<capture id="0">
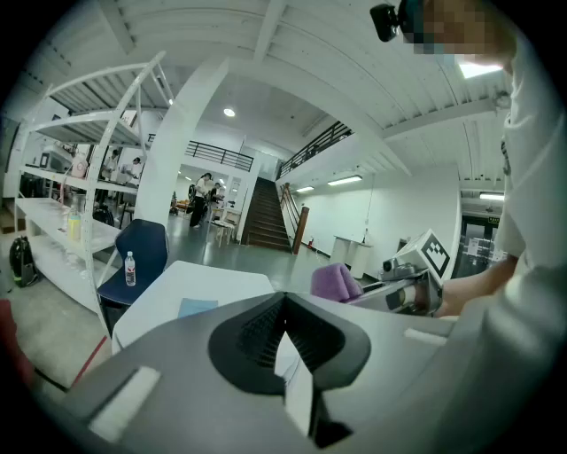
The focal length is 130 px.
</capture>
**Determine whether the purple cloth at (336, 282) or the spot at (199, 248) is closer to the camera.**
Should be the purple cloth at (336, 282).

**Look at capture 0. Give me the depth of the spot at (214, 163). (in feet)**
Roughly 16.6 feet.

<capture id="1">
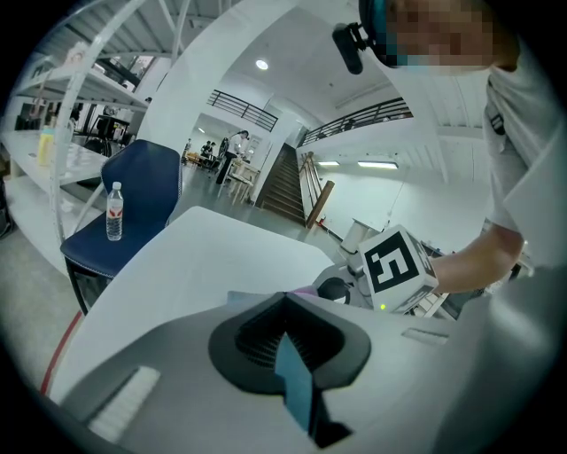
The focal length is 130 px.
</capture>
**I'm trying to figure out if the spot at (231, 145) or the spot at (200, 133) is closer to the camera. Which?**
That would be the spot at (231, 145).

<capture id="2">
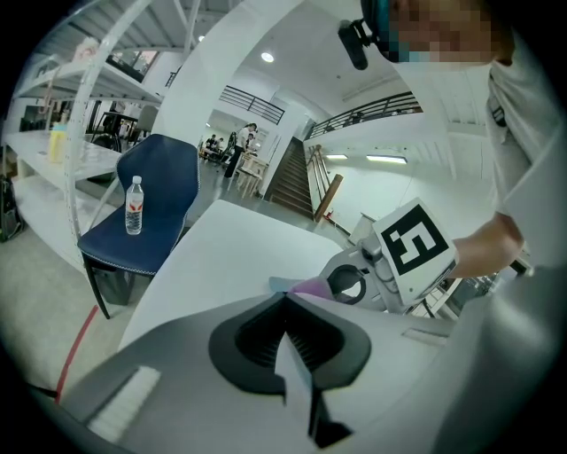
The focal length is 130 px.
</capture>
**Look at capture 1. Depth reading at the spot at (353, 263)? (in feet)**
The depth is 0.5 feet.

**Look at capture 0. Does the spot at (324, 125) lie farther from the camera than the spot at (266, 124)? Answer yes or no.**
No

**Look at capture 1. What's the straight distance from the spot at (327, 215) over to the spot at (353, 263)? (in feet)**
About 13.1 feet, straight-line.

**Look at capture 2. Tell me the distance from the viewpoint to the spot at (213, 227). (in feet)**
Maybe 1.0 feet.

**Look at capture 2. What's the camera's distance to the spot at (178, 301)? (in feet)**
Close to 0.4 feet.

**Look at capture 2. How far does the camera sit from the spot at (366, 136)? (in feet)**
8.0 feet, roughly.

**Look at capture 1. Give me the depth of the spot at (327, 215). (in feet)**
About 12.9 feet.

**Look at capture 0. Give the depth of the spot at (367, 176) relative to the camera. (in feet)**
It's about 9.6 feet away.

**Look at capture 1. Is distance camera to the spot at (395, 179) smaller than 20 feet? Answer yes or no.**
Yes

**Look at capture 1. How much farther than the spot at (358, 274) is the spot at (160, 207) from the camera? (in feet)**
That's about 1.0 feet.

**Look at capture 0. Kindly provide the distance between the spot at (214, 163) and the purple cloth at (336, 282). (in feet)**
They're about 21.0 feet apart.

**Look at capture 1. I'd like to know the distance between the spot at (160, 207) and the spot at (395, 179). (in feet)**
Straight line: 12.6 feet.

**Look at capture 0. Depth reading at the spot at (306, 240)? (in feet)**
Close to 14.8 feet.

